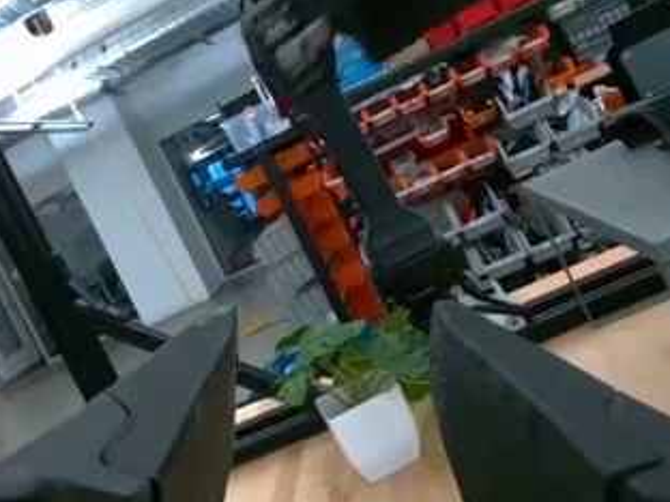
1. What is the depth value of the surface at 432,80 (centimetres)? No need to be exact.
about 231 cm
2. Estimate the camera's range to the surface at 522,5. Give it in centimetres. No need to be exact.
about 221 cm
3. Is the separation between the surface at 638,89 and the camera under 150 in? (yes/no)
yes
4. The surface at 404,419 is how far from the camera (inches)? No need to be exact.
about 23 in
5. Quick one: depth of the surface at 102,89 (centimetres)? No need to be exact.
about 512 cm
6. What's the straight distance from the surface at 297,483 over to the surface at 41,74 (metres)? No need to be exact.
about 4.62 m
